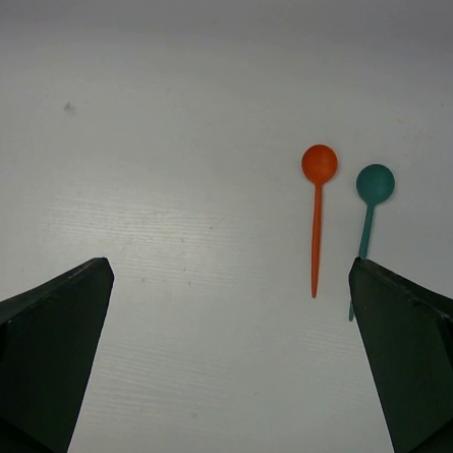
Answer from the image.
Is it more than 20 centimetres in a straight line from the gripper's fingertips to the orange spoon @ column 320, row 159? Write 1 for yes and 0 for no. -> 1
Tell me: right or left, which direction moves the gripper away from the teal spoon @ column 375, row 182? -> left
